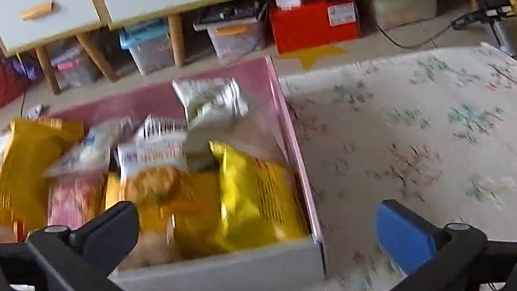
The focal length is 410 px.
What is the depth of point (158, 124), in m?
0.29
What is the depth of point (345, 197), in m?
0.27
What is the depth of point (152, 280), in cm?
19.4
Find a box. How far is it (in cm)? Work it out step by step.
Position in the image: (321, 22)
Endpoints: (273, 31), (357, 14)
Size in the image = √((357 − 273)² + (31 − 14)²) = 86 px
Physical size ≈ 22.8 cm
Distance from the camera = focal length × physical size / size in the image = 410 × 22.8 / 86 = 108.7 cm
